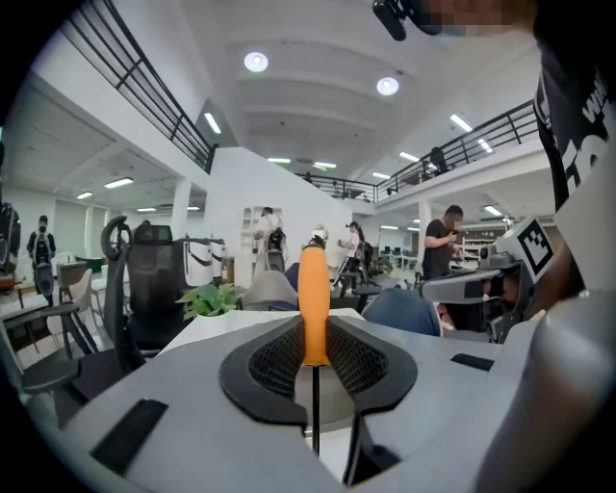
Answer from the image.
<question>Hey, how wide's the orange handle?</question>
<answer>2.2 cm.</answer>
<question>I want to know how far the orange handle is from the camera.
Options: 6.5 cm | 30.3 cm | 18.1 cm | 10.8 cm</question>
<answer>10.8 cm</answer>
